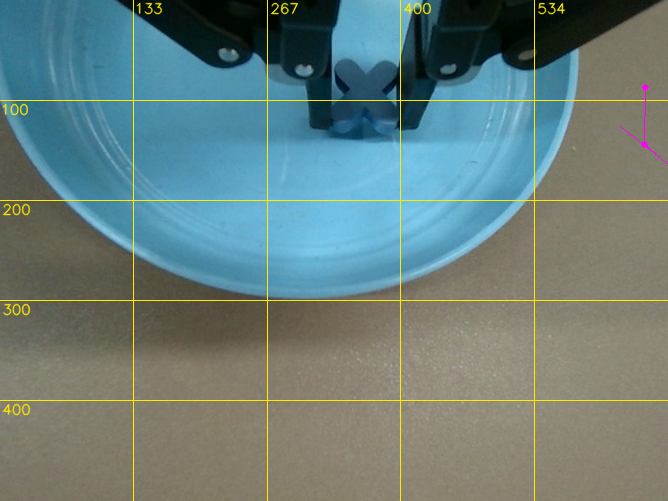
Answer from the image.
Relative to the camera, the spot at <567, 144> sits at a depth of 7.1 inches.
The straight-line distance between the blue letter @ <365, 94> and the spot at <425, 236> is 2.1 inches.
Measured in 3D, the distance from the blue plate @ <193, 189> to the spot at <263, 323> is 2.1 inches.
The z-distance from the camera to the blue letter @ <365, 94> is 6.0 inches.
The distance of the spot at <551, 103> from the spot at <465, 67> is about 2.4 inches.
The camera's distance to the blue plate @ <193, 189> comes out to 6.1 inches.
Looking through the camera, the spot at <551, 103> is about 6.2 inches away.
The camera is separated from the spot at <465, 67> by 4.6 inches.
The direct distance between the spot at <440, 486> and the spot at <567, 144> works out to 5.6 inches.
